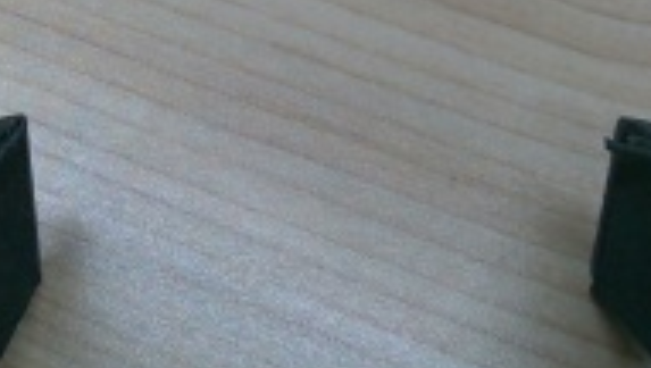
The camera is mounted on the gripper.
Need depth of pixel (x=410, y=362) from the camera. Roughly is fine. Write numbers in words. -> one hundred one millimetres
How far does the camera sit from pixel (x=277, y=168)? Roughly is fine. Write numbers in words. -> one hundred ten millimetres
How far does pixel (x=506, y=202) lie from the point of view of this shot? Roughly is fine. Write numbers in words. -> one hundred eleven millimetres
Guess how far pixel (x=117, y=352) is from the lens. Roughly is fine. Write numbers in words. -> ninety-seven millimetres
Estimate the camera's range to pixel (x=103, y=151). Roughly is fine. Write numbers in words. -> one hundred eight millimetres
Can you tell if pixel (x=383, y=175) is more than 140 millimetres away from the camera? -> no
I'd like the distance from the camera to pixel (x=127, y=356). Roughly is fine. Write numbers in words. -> ninety-eight millimetres
